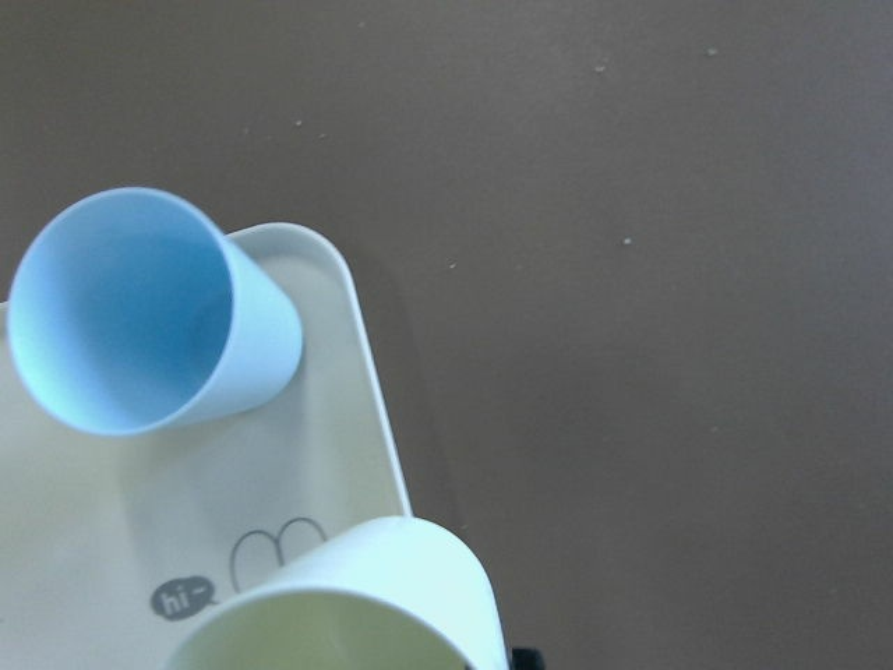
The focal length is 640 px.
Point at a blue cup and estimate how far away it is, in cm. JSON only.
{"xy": [147, 327], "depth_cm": 25.6}
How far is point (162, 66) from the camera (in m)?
0.304
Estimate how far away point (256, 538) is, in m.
0.264
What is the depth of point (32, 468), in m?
0.281
